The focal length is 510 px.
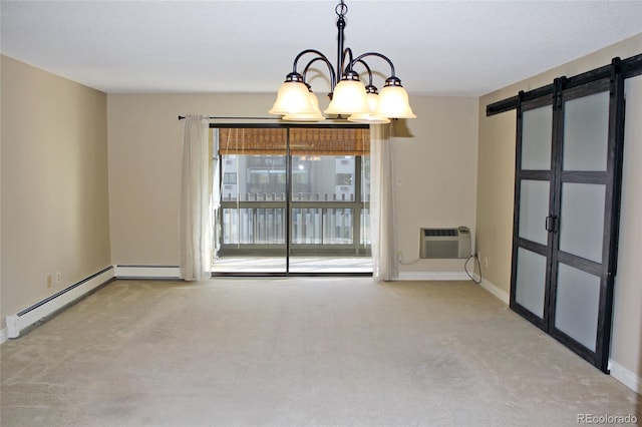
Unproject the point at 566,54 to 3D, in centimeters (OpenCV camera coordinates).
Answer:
(189, -123, 392)

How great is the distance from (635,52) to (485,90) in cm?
245

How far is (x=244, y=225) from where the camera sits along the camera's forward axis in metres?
7.89

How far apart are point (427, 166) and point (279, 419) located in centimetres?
427

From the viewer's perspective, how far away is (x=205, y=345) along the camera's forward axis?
162 inches

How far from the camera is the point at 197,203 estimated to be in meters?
6.28

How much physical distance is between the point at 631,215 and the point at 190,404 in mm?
3109

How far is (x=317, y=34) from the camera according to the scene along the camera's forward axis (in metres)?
3.37

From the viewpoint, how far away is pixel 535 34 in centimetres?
335

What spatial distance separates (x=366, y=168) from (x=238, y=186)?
1.96 m

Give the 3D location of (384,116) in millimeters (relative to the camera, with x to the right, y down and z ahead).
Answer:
(315, -478, 2512)

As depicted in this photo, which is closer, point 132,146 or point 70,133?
point 70,133

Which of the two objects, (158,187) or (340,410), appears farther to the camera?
(158,187)

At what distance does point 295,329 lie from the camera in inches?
178

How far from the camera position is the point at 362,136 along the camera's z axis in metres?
7.23

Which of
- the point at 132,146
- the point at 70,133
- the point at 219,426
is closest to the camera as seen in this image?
the point at 219,426

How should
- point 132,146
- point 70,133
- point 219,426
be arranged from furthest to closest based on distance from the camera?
point 132,146, point 70,133, point 219,426

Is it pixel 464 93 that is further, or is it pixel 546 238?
pixel 464 93

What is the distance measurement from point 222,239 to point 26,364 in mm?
4354

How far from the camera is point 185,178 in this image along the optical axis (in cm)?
625

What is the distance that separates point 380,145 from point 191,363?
3631 mm

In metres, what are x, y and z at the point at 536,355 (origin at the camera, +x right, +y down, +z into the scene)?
(1.66, 1.10, 3.92)

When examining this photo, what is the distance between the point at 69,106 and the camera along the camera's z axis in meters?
5.27
